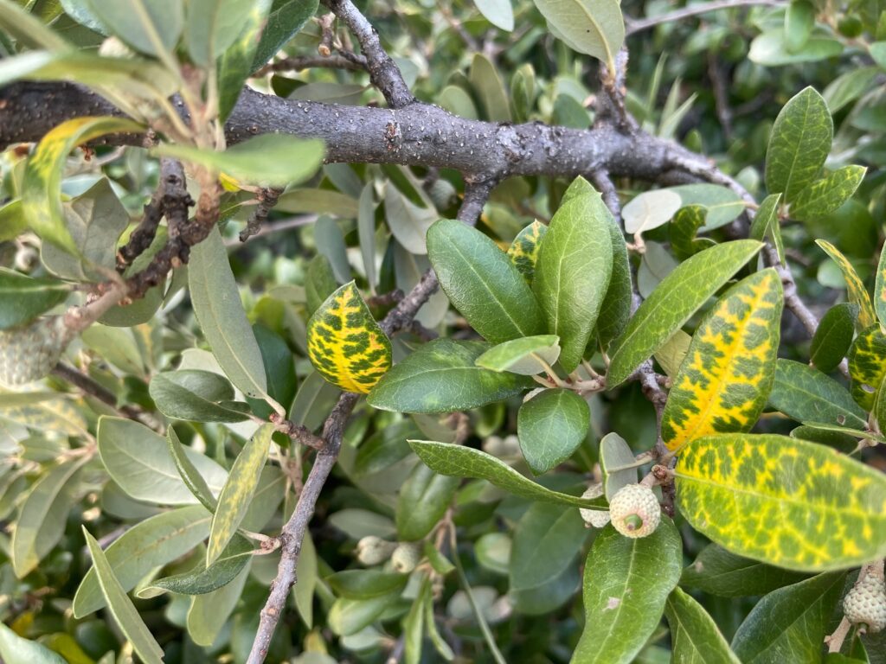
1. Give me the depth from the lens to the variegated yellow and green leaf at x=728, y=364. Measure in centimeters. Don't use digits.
nineteen centimetres
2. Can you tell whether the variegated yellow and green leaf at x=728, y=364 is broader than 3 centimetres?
no
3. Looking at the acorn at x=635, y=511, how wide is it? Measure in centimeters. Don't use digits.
one centimetre
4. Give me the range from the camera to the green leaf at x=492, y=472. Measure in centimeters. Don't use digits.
twenty centimetres
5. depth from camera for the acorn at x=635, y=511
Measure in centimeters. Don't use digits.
twenty centimetres
